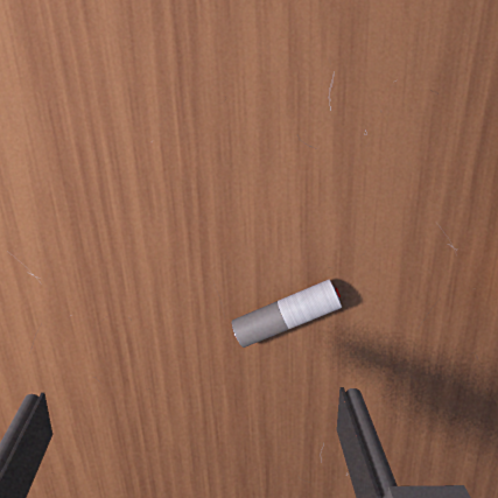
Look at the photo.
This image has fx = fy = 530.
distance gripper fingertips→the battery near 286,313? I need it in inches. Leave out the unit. 4.3
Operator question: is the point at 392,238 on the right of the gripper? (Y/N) Y
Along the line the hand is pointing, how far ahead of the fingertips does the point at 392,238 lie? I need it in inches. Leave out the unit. 4.5
